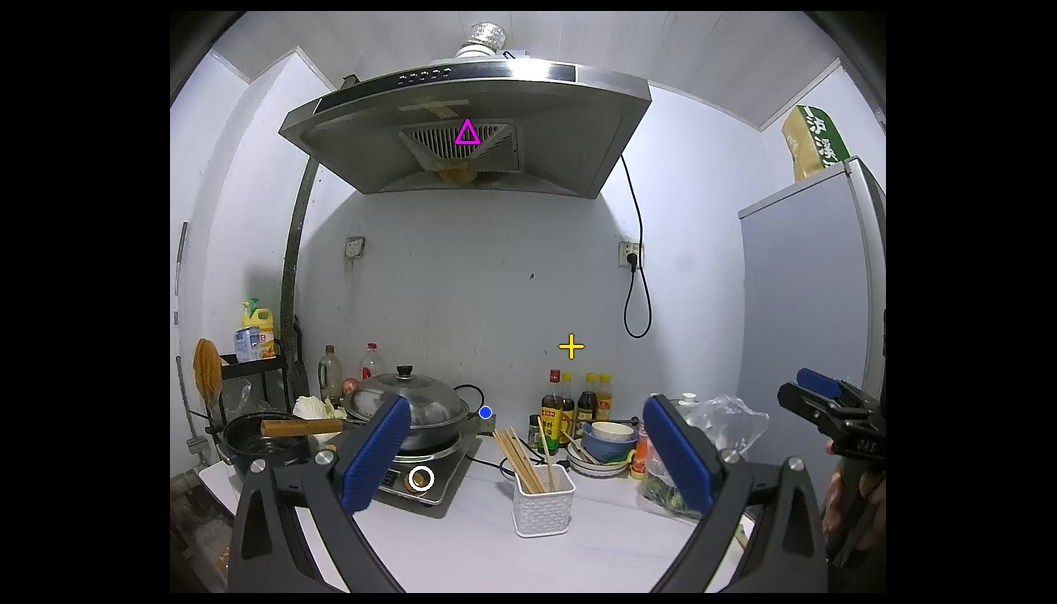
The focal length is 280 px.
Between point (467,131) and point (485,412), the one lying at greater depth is point (485,412).
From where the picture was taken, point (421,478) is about 42 cm away.
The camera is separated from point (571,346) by 88 cm.
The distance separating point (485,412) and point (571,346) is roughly 36 cm.
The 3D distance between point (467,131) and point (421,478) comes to 82 cm.
